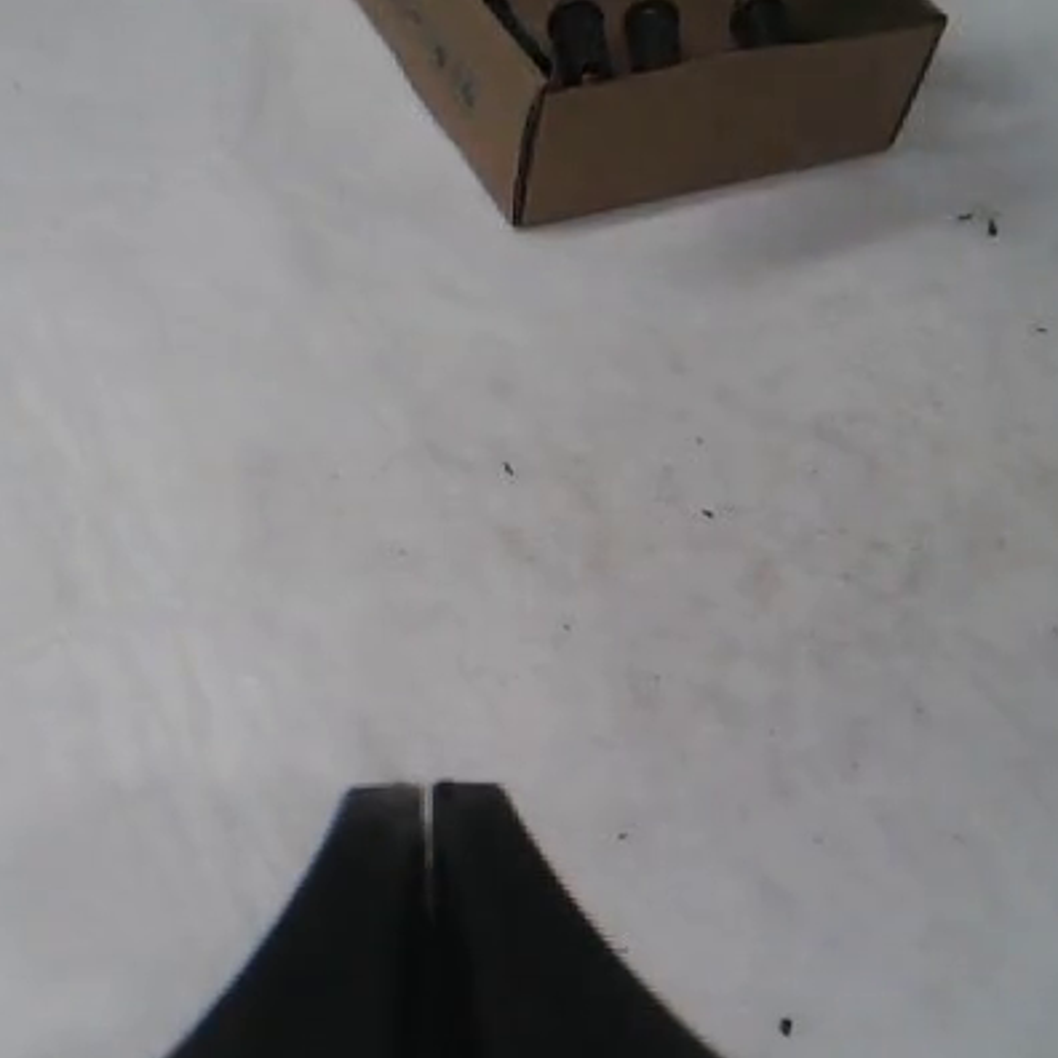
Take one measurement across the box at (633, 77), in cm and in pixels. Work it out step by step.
Physical span ≈ 17.5 cm
Opposite edges: (407, 77), (923, 77)
Span in pixels = 923 - 407 = 516 px
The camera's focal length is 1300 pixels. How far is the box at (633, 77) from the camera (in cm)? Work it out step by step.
Distance = focal length · physical span / span in pixels = 1300 · 17.5 / 516 = 44.1 cm
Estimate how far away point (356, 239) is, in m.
0.417
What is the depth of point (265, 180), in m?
0.432
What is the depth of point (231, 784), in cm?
29.6
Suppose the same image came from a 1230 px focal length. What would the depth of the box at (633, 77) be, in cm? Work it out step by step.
Distance = focal length · physical span / span in pixels = 1230 · 17.5 / 516 = 41.7 cm
